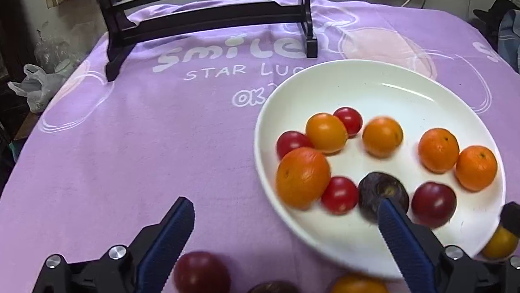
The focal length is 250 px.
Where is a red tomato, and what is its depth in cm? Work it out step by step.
Pixel: (339, 194)
Edge pixels: (332, 214), (349, 179)
Size in pixels = sqrt((349 - 332)^2 + (214 - 179)^2) = 39 px
Physical size ≈ 2.9 cm
Depth = focal length * physical size / size in pixels = 250 * 2.9 / 39 = 18.6 cm
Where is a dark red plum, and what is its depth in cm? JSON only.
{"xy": [201, 278], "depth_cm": 13.7}
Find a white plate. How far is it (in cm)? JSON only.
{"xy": [371, 84], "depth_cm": 29.9}
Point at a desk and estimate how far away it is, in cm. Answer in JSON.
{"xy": [124, 150], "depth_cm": 24.3}
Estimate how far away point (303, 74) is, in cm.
27.8
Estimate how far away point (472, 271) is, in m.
0.055
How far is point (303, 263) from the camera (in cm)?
17.4
